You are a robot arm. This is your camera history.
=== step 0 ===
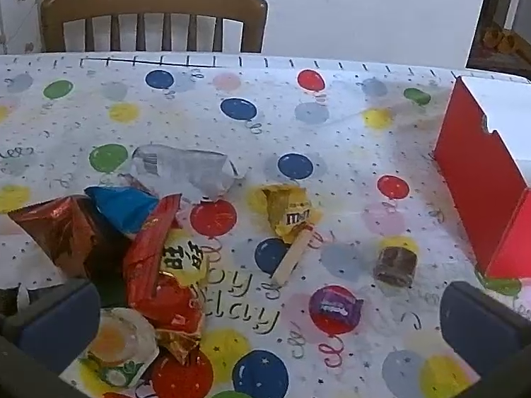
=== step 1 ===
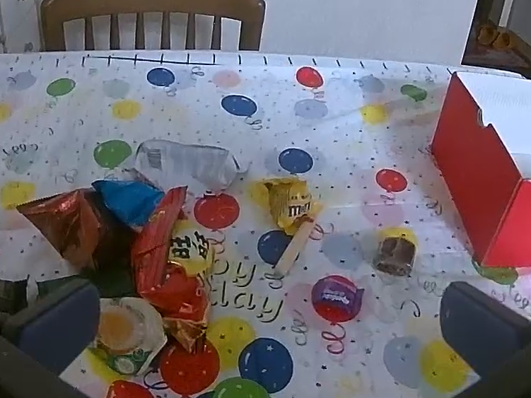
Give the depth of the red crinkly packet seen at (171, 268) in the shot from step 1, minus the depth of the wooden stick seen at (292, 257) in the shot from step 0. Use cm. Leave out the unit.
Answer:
-9.0
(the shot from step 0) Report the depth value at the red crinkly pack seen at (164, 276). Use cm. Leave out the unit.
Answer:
35.2
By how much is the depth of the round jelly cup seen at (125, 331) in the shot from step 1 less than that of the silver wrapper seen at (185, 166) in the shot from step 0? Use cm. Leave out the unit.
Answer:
16.1
